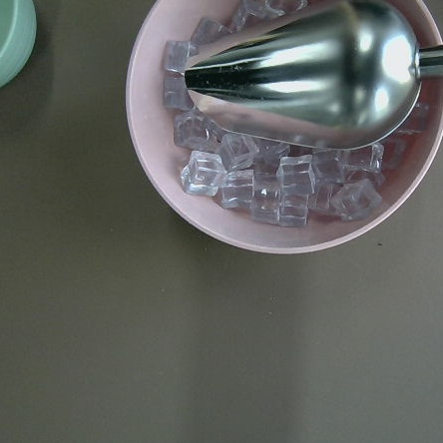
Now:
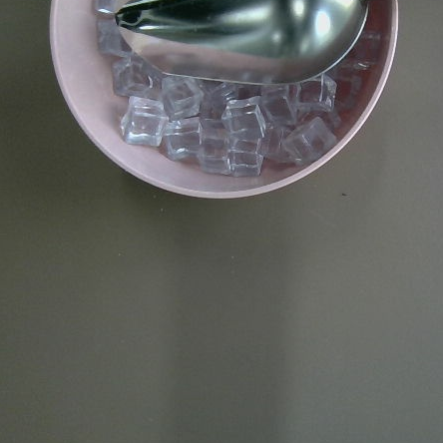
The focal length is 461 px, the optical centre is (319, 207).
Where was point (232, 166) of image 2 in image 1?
[281, 216]
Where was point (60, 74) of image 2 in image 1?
[132, 129]
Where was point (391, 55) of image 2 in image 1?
[442, 129]
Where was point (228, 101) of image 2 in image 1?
[281, 157]
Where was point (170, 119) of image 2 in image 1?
[227, 172]
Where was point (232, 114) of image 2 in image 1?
[285, 171]
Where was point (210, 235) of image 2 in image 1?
[249, 276]
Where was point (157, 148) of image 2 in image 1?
[212, 197]
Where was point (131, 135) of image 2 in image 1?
[191, 186]
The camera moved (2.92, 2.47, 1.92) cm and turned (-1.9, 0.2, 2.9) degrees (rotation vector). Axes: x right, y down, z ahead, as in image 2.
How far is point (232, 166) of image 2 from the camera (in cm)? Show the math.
Same point in image 1: (281, 216)
Lens distortion: small
With the camera's turn undone = (281, 216) rotated by (1.9, -0.2, -2.9) degrees = (280, 203)
Disparity in x = 280 - 232 = 48 px
Pixels from centre = 280 - 319 = -39 px
Depth = (focal length * move right - pixels from centre * move ahead) / disparity = (461 * 2.92 - (-39) * 1.92) / 48 = (1346.12 - (-74.88)) / 48 = 1421 / 48 = 29.6 cm
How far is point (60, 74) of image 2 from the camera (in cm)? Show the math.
Same point in image 1: (132, 129)
Lens distortion: small
With the camera's turn undone = (132, 129) rotated by (1.9, -0.2, -2.9) degrees = (125, 123)
Disparity in x = 125 - 60 = 65 px
Pixels from centre = 125 - 319 = -194 px
Depth = (focal length * move right - pixels from centre * move ahead) / disparity = (461 * 2.92 - (-194) * 1.92) / 65 = (1346.12 - (-372.48)) / 65 = 1718.6 / 65 = 26.4 cm
